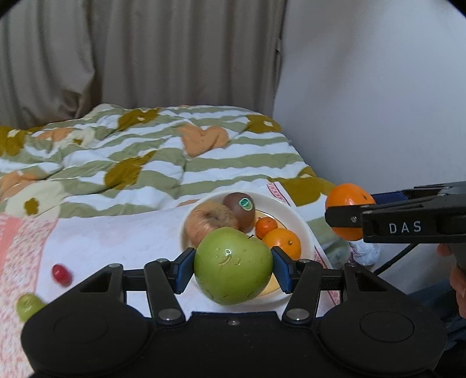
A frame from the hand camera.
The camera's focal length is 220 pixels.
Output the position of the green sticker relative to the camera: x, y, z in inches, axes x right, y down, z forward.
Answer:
[0.7, 0.0, 13.2]
